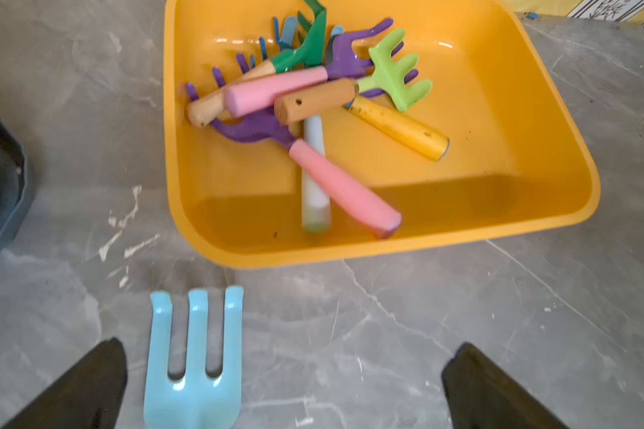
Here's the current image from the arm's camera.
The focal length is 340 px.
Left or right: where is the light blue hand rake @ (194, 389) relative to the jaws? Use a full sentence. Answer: Compared with the jaws, the light blue hand rake @ (194, 389) is off to the left.
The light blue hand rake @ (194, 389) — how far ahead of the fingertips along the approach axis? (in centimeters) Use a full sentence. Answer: The forward distance from the fingertips along the approach axis to the light blue hand rake @ (194, 389) is 8.1 centimeters.
